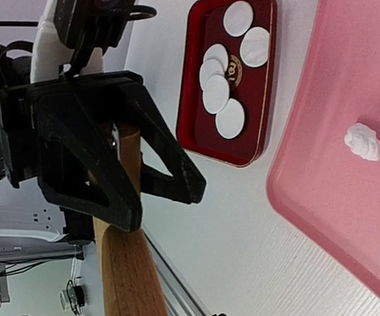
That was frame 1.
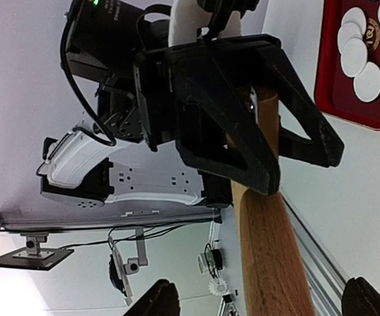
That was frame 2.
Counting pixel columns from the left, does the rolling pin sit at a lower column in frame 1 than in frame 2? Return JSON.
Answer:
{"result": "yes"}
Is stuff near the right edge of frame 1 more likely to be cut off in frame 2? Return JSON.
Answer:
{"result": "yes"}
